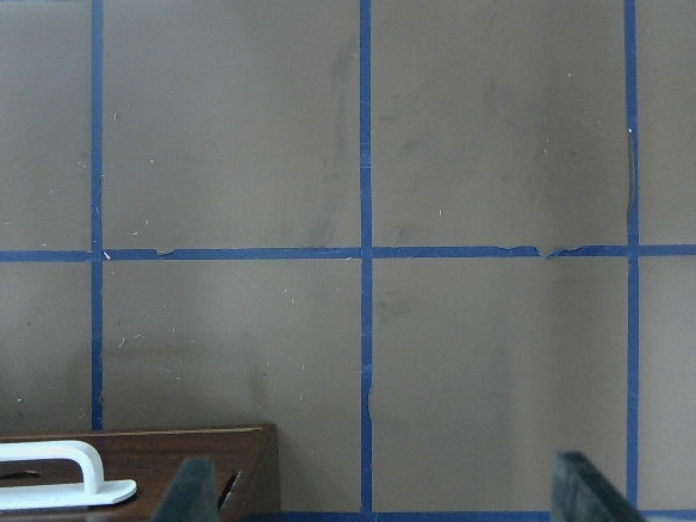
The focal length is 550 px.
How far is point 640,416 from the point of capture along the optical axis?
496 millimetres

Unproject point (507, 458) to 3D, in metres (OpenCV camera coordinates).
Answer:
(0.142, 0.177, 0.496)

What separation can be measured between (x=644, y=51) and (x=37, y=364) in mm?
612

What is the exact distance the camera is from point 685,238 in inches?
19.60

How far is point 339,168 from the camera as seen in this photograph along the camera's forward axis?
0.497 metres

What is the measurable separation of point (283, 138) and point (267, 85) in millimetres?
50

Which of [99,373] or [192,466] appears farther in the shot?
[99,373]

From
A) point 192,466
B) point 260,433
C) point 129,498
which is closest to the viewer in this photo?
point 192,466

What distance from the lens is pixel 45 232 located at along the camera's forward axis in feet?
1.625

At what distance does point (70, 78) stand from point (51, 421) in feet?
1.020

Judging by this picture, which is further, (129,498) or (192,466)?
(129,498)

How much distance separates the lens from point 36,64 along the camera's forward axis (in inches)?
19.52

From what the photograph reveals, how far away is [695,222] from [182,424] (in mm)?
494

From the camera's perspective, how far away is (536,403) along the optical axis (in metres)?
0.497

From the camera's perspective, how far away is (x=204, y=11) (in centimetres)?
49.7

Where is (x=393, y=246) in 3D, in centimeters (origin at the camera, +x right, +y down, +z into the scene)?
(4.1, -1.3, 49.7)

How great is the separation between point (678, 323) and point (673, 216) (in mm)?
96

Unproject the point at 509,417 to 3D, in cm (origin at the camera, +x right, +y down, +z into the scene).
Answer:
(14.4, 14.0, 49.6)

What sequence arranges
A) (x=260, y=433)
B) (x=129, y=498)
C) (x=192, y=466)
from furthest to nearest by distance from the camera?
1. (x=260, y=433)
2. (x=129, y=498)
3. (x=192, y=466)

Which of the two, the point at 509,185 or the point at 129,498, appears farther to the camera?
the point at 509,185

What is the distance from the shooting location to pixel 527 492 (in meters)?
0.496

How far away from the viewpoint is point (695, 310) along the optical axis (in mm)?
497

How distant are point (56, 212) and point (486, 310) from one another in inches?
15.64
